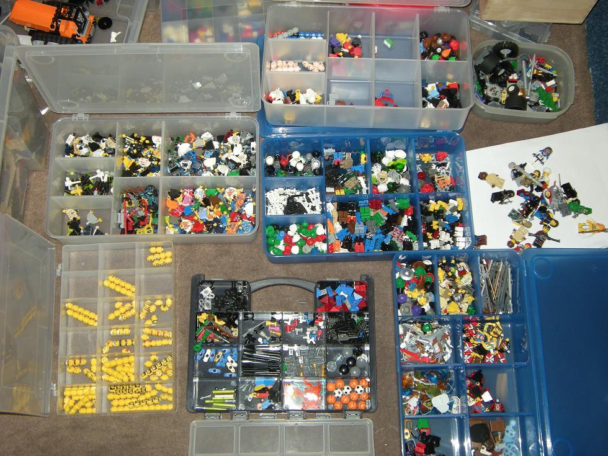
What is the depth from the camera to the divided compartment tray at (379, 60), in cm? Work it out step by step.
Edges: (262, 65), (473, 72)
Actual size across the line of sight ~ 34.4 cm
Size in the image = sqrt((473 - 262)**2 + (72 - 65)**2) = 211 px
Focal length ~ 790 px
Distance from the camera = focal length * actual size / size in the image = 790 * 34.4 / 211 = 128.8 cm
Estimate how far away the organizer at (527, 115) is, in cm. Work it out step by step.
Edges: (475, 95), (575, 95)
Actual size across the line of sight ~ 17.2 cm
Size in the image = 575 - 475 = 100 px
Distance from the camera = focal length * actual size / size in the image = 790 * 17.2 / 100 = 135.9 cm
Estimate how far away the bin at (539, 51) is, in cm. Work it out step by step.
Edges: (475, 95), (574, 95)
Actual size across the line of sight ~ 17.2 cm
Size in the image = 574 - 475 = 99 px
Distance from the camera = focal length * actual size / size in the image = 790 * 17.2 / 99 = 137.3 cm
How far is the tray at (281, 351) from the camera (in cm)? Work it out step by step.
Edges: (188, 343), (374, 343)
Actual size across the line of sight ~ 28.9 cm
Size in the image = 374 - 188 = 186 px
Distance from the camera = focal length * actual size / size in the image = 790 * 28.9 / 186 = 122.7 cm
